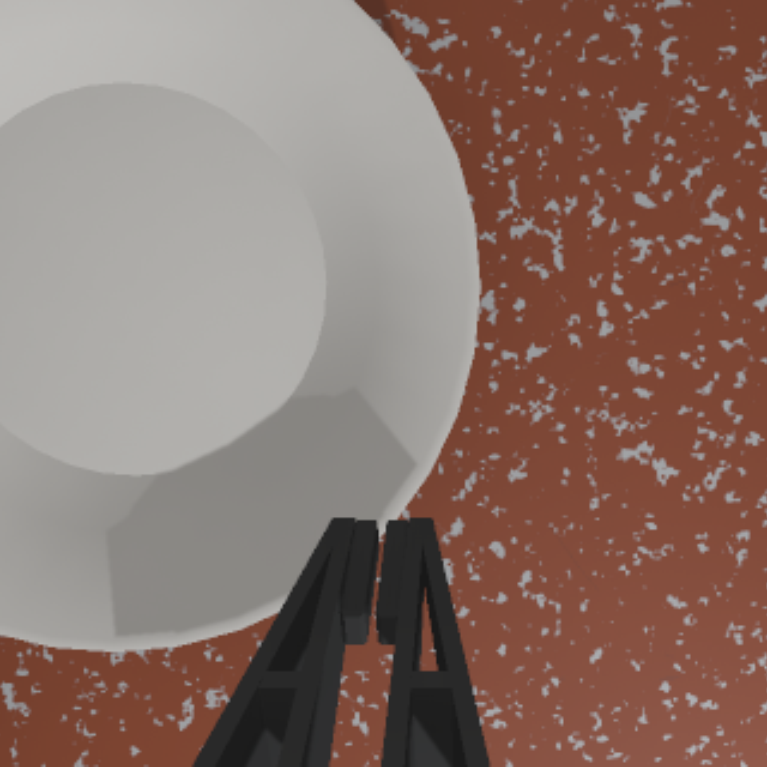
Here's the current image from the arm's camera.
[request] please estimate depth for the plate @ (125, 272)
I need it in inches. Round it. Answer in JSON.
[reply] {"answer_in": 9}
[request] To get my fingers lined up with the plate @ (125, 272), which way and how far do I move sideways in inches? Round it. Answer in JSON. Use signs: + is left.
[reply] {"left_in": 3}
[request] Give me the fingertip distance to pixel (423, 130). I need it in inches. Round it. Answer in JSON.
[reply] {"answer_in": 5}
